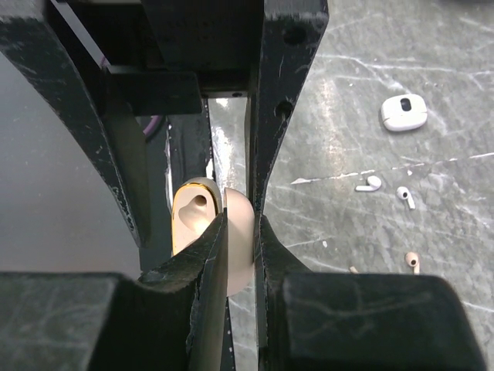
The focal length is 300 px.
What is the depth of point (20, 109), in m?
0.492
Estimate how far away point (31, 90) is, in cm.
49.6
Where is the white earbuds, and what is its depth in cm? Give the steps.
Position in the image: (369, 183)
Edge pixels: (361, 192), (379, 178)
Apparent size = sqrt((379 - 361)^2 + (192 - 178)^2) = 23 px
Physical size ≈ 2.8 cm
Depth = focal length * physical size / apparent size = 300 * 2.8 / 23 = 36.5 cm
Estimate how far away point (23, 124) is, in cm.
48.7
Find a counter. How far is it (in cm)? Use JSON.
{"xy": [347, 69], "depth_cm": 42.4}
